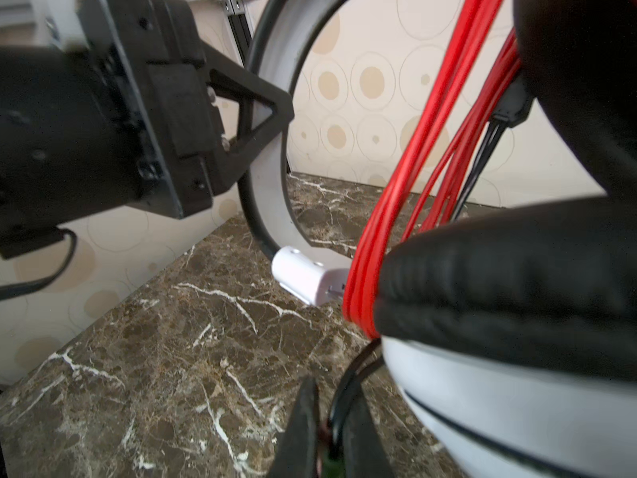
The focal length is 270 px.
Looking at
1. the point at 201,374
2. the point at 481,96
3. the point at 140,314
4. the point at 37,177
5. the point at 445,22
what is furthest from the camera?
the point at 140,314

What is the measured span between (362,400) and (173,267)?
0.599 m

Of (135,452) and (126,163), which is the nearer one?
(126,163)

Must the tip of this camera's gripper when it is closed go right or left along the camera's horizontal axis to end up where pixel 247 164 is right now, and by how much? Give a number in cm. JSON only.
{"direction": "left", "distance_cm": 4.2}

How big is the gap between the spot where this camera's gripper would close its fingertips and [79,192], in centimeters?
10.9

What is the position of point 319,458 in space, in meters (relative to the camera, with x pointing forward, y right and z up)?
(0.069, 0.000, -0.053)

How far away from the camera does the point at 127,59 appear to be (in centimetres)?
8.4

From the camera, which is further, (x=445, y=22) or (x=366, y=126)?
(x=366, y=126)

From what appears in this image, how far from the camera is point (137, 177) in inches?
4.31

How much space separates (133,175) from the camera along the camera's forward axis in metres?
0.108

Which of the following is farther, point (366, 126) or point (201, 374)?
point (366, 126)

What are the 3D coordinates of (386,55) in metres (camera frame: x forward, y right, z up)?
(0.503, 0.132, 0.330)

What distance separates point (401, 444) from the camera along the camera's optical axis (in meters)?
0.272

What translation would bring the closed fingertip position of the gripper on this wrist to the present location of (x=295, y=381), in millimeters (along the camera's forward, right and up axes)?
(251, -32, -121)

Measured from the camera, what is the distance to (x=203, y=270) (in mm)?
555

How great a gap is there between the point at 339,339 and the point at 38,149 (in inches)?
13.70

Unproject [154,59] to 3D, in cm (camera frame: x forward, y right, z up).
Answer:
(8.9, -5.3, 5.4)

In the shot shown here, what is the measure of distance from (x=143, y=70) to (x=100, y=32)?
16mm

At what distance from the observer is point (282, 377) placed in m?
0.354

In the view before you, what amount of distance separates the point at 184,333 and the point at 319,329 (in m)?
0.226

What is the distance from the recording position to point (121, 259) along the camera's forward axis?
0.586 meters

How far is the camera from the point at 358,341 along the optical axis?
365 millimetres

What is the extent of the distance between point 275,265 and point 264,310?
0.312m

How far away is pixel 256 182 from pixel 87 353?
0.498m

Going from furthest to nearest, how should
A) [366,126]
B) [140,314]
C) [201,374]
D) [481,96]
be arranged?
[366,126], [140,314], [201,374], [481,96]

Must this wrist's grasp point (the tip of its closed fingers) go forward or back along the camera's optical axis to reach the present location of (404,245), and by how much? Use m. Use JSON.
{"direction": "back", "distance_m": 0.030}

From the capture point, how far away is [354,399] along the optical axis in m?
0.078
